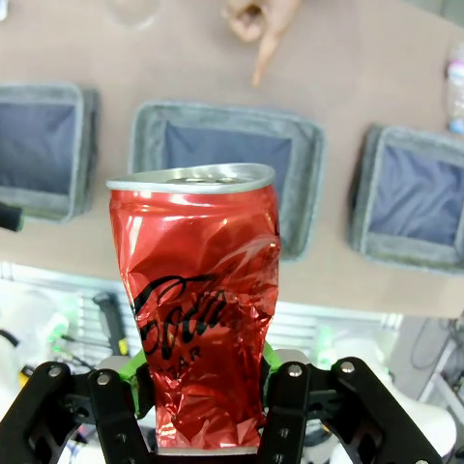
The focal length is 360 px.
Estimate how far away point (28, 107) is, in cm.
57.1
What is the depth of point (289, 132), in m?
0.534
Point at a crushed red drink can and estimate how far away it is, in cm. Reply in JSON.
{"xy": [197, 241], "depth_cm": 9.9}
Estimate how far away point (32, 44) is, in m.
0.538
